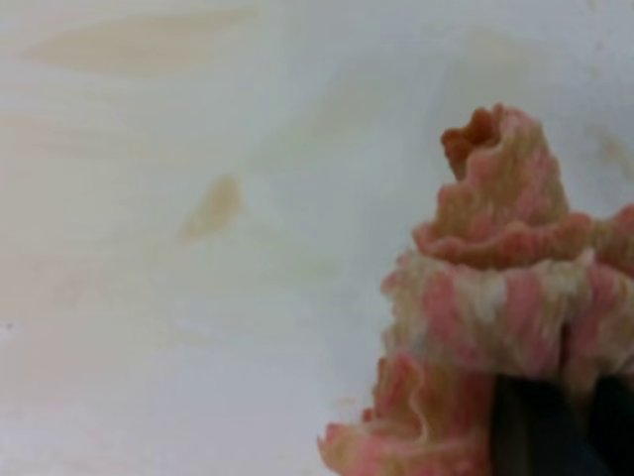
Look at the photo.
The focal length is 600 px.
Query: In this picture, how far from the camera is the spot at pixel 487,28, in meters?
Result: 0.254 m
Query: In this picture, how far from the camera is the spot at pixel 465,62, in meters?
Result: 0.251 m
Query: In this picture, how far from the camera is the spot at pixel 546,58, in meters?
Result: 0.255 m
